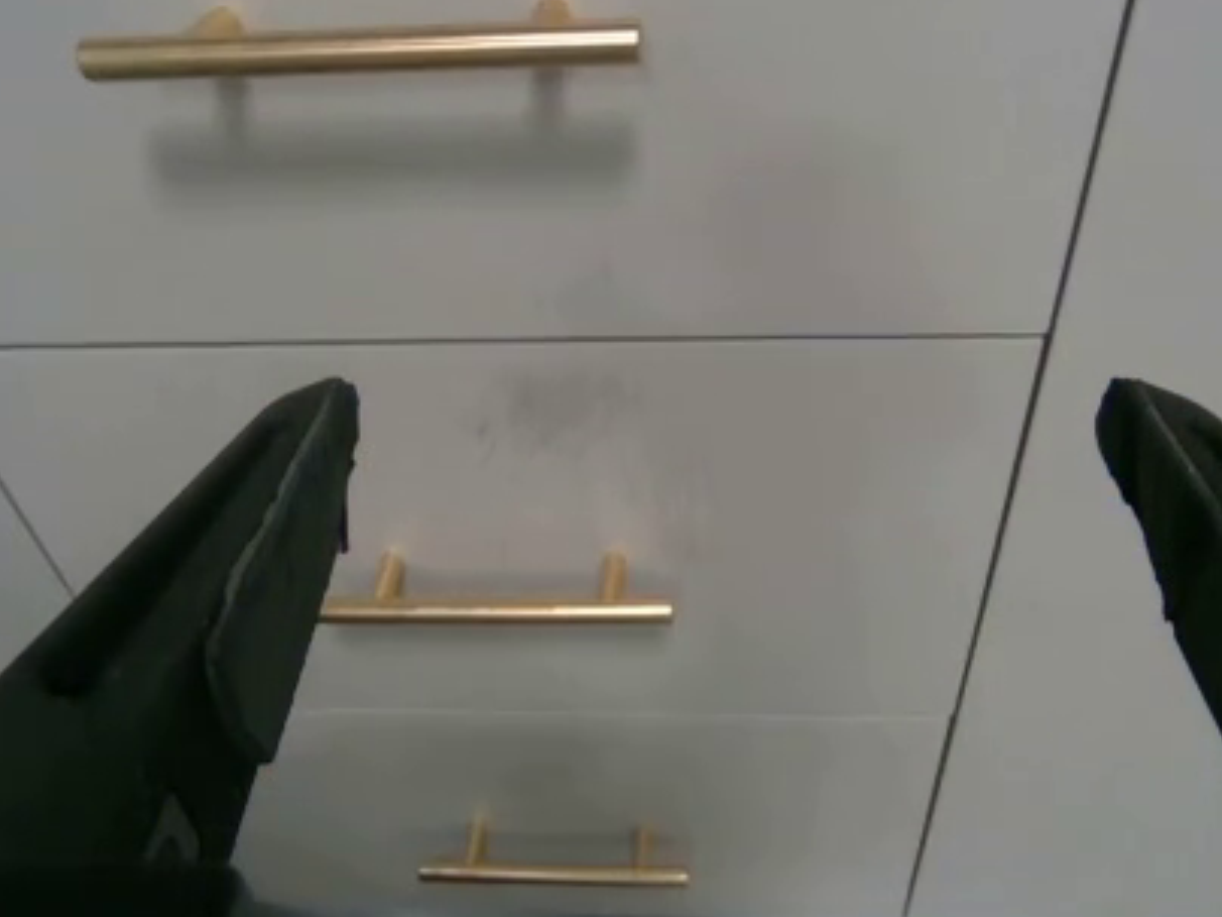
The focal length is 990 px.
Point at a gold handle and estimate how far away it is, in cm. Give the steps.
Position in the image: (219, 49)
Edges: (76, 46), (638, 28)
Span in pixels = √((638 - 76)² + (46 - 28)²) = 562 px
Actual span ≈ 13.8 cm
Distance from the camera = focal length × actual span / span in pixels = 990 × 13.8 / 562 = 24.3 cm
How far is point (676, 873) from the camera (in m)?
0.577
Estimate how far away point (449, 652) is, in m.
0.465
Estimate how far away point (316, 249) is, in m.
0.314
